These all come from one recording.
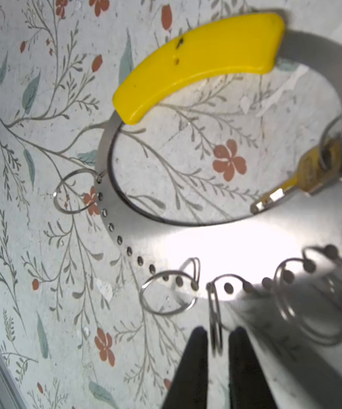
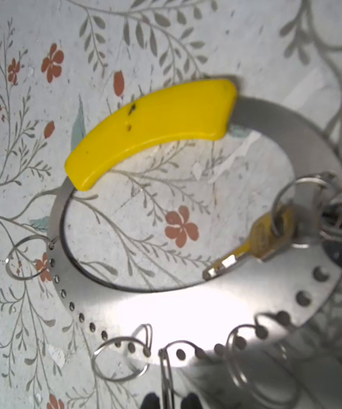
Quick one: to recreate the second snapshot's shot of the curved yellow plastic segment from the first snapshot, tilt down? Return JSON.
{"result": "no"}

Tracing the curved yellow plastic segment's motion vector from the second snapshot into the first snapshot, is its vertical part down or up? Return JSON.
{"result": "up"}

